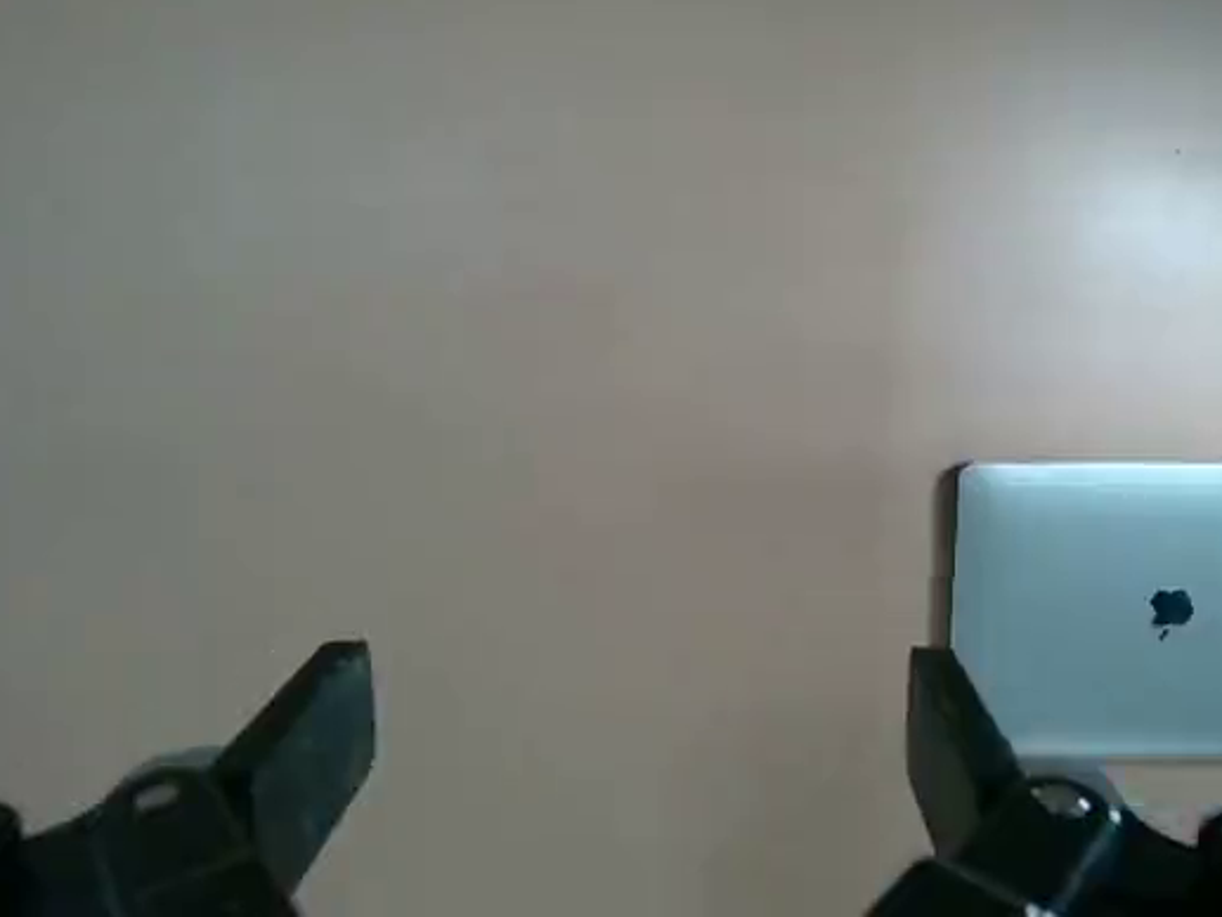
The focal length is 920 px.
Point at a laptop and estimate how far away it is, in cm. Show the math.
Pixel: (1154, 610)
Edge pixels: (1173, 464), (1173, 757)
Size in pixels = 757 - 464 = 293 px
True size ~ 20.9 cm
Distance = focal length * true size / size in pixels = 920 * 20.9 / 293 = 65.6 cm
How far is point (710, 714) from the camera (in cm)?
63.9
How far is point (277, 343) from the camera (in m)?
0.607
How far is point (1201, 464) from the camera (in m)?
0.619
